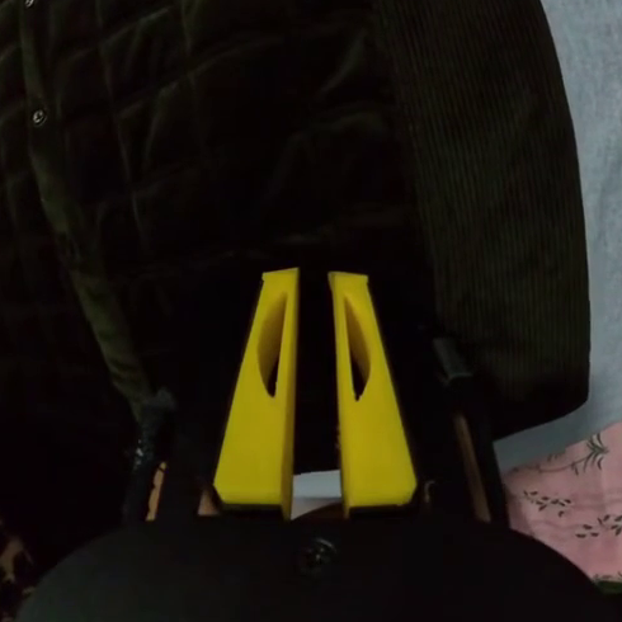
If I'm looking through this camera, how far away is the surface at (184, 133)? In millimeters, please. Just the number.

158

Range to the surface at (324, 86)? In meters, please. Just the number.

0.141

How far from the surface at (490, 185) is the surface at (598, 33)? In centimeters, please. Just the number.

11.3

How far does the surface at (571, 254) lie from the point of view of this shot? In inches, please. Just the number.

5.7

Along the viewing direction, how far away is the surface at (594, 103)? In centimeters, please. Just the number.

12.4

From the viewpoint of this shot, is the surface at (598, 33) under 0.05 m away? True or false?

False.

